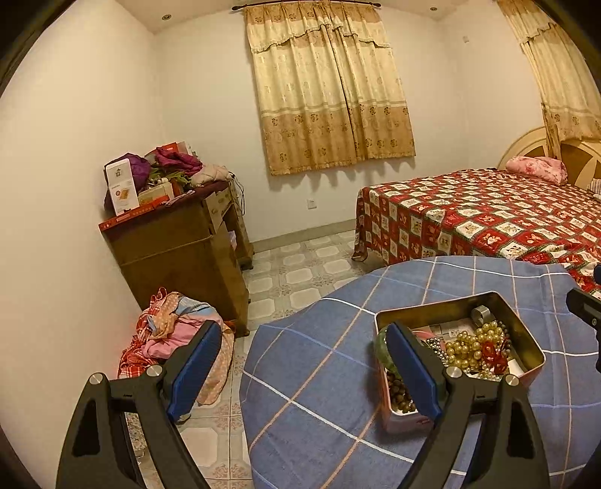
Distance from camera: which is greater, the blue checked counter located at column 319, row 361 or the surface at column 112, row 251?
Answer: The surface at column 112, row 251 lies farther out.
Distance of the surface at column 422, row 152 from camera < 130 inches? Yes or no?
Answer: yes
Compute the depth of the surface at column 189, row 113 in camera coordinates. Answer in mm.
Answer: Estimated at 1660 millimetres.
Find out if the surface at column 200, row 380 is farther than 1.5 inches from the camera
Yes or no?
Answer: yes
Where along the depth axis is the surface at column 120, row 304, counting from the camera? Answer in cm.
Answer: It's 90.2 centimetres away.
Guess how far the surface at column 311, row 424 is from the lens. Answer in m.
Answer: It's roughly 0.200 metres from the lens.
